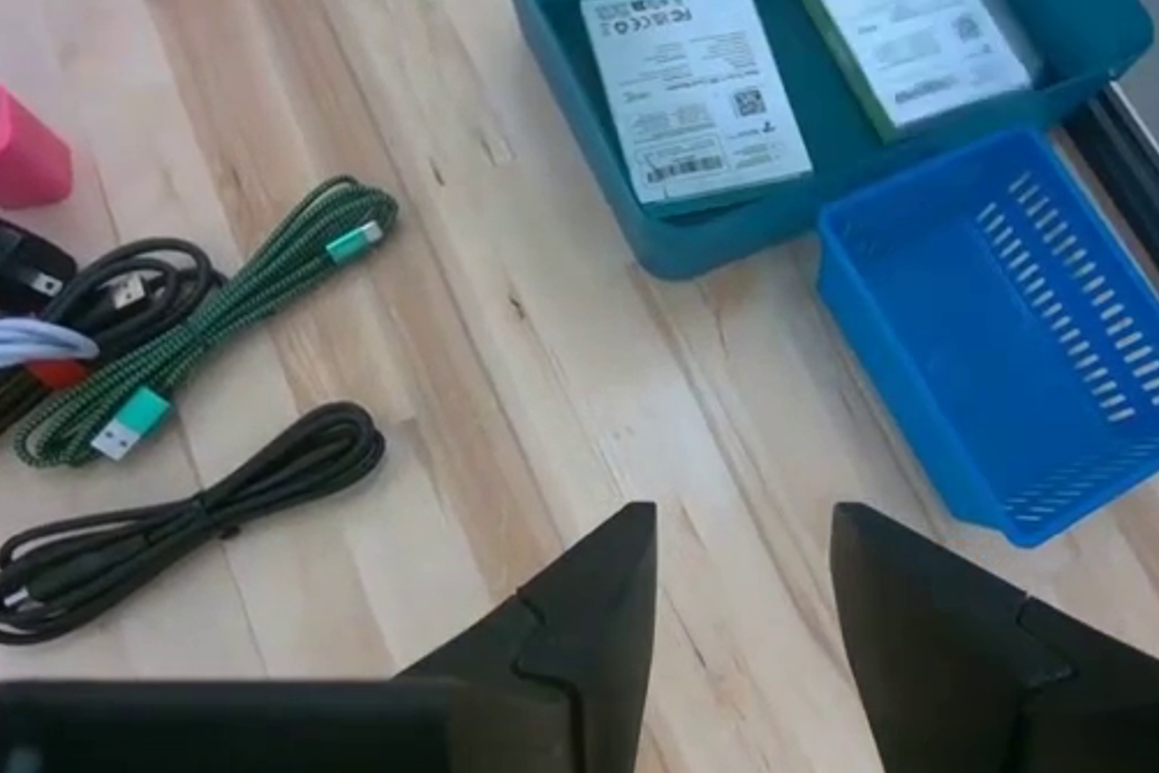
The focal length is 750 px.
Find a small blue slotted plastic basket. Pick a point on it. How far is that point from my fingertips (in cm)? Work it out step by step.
Where the fingertips would meet: at (748, 530), depth: about 10.9 cm
Small blue slotted plastic basket: at (1051, 394), depth: about 34.8 cm
Ahead = object depth - fingertip depth = 34.8 - 10.9 = 23.9 cm
Right of the fingertips: about 16.5 cm
Down from the fingertips: about -2.2 cm
Distance = sqrt(ahead^2 + right^2 + down^2) = sqrt(23.9^2 + 16.5^2 + (-2.2)^2) = 29.1 cm
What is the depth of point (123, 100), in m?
0.35
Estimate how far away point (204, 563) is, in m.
0.30
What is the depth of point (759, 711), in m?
0.30
